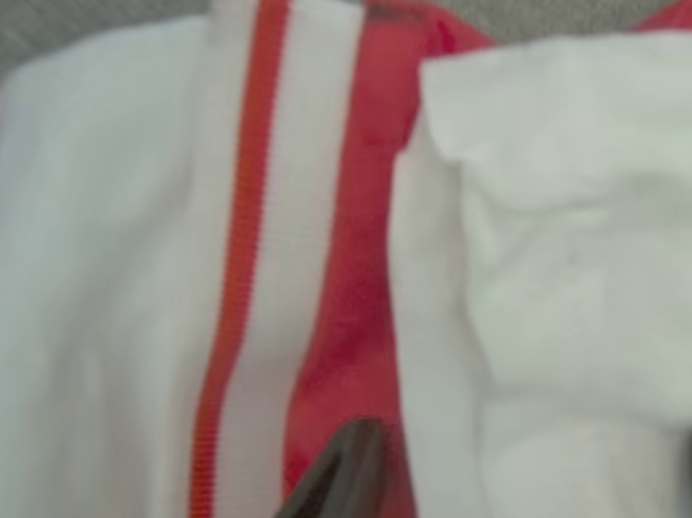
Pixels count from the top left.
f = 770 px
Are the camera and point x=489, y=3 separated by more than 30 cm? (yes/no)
no
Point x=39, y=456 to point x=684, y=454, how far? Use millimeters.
84 mm
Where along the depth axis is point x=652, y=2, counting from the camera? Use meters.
0.128 m
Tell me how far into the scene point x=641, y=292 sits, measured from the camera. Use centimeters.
9.3 cm
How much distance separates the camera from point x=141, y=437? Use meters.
0.107 m
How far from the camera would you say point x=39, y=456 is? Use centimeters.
10.6 cm
